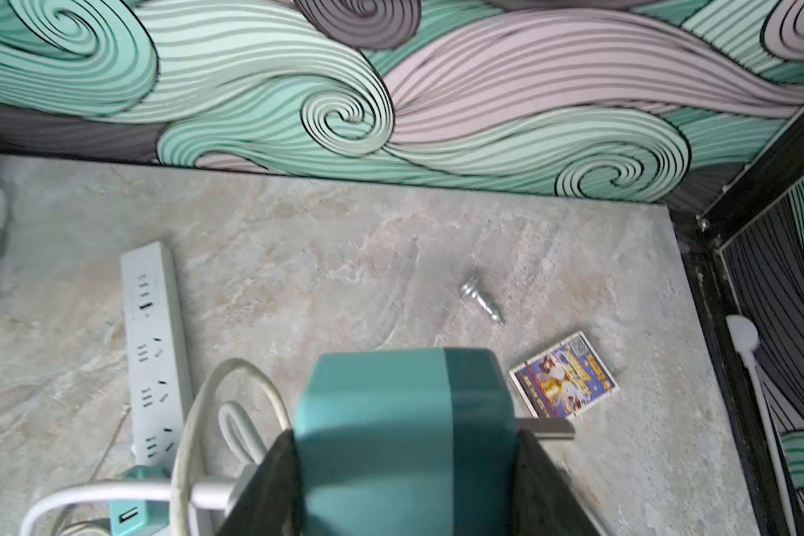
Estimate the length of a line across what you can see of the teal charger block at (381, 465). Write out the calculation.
Physical size ≈ 4.1 cm
Edge pixels: (299, 465), (512, 465)
Size in the image = 512 − 299 = 213 px
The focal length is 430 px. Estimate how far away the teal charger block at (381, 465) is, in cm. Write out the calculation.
Distance from the camera = focal length × physical size ÷ size in the image = 430 × 4.1 ÷ 213 = 8.3 cm
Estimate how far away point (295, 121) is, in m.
0.534
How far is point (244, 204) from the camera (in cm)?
54.0
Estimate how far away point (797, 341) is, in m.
0.412
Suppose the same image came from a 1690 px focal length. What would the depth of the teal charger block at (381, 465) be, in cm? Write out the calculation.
Distance from the camera = focal length × physical size ÷ size in the image = 1690 × 4.1 ÷ 213 = 32.5 cm
